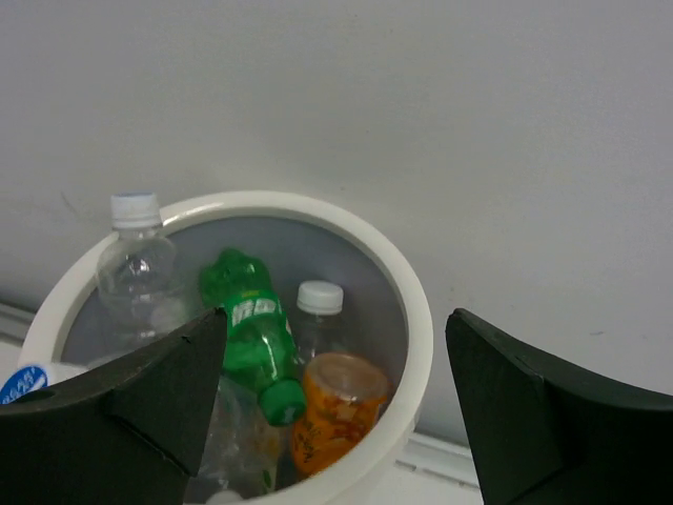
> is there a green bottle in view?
yes, there is
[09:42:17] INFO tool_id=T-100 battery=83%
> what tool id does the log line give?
T-100
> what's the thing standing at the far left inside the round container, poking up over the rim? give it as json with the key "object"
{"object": "clear plastic bottle with a white cap"}
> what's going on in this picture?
a gripper with two dark fingers is positioned over a round white container holding several plastic bottles, next to a plain pale wall.
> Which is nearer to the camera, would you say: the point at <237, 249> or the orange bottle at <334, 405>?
The orange bottle at <334, 405>.
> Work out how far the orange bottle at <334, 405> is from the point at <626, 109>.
~10.5 in.
